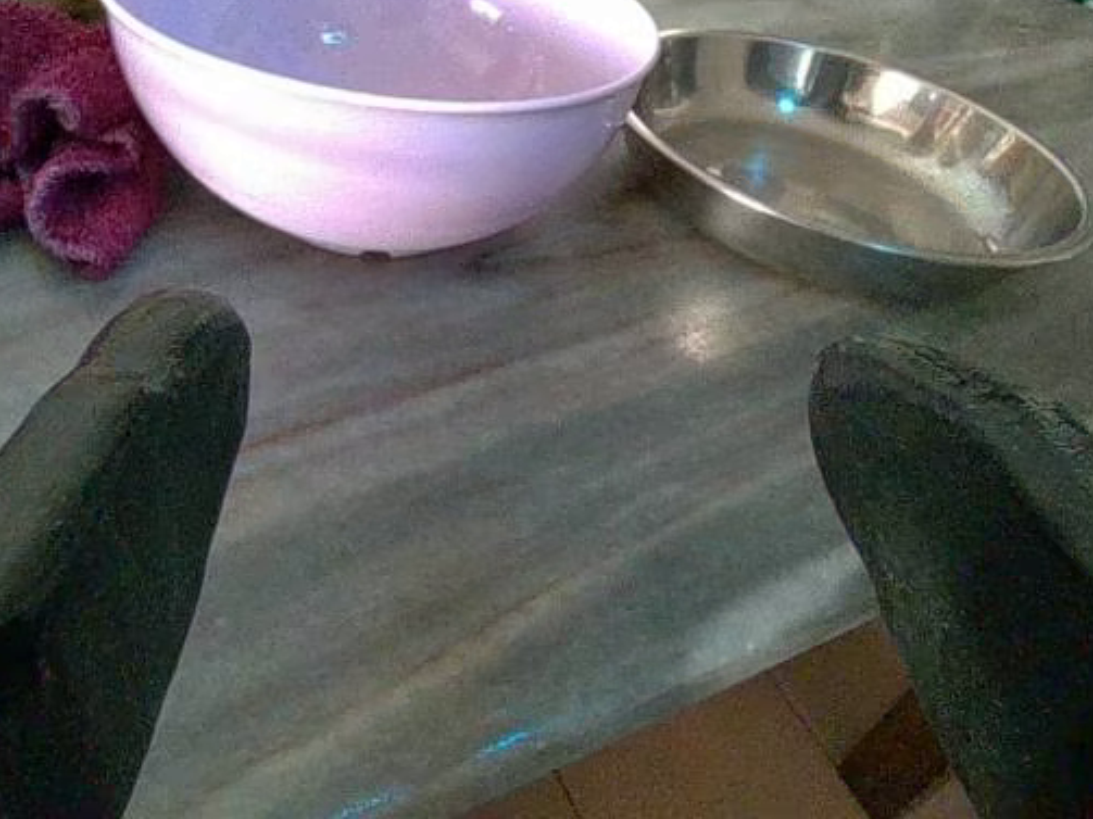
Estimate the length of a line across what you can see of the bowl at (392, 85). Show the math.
True size ≈ 11.6 cm
Endpoints: (114, 46), (621, 118)
Size in pixels = √((621 - 114)² + (118 - 46)²) = 512 px
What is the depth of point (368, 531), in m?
0.170
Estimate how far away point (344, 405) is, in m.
0.195
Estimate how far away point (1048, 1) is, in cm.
62.3
